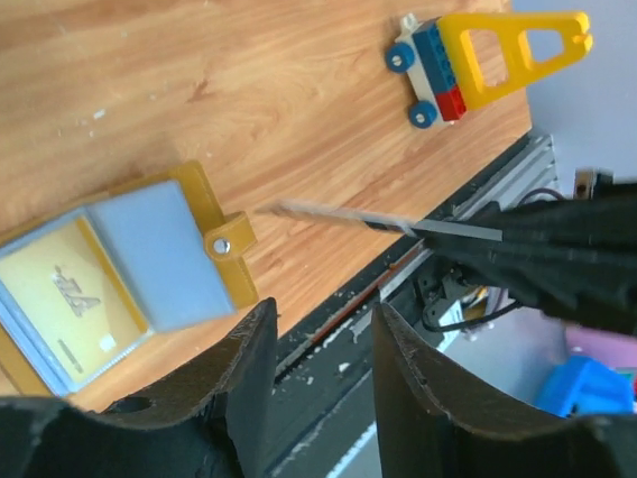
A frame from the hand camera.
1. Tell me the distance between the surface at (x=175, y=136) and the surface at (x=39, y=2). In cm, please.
Close to 10.5 centimeters.
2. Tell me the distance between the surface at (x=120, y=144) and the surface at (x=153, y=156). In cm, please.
Close to 2.2 centimeters.
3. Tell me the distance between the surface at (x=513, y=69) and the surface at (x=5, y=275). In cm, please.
Close to 42.7 centimeters.
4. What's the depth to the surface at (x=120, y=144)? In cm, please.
The depth is 31.3 centimeters.
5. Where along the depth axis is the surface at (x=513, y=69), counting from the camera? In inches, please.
It's roughly 17.3 inches from the lens.
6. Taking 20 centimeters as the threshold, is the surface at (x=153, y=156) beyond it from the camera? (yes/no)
Yes
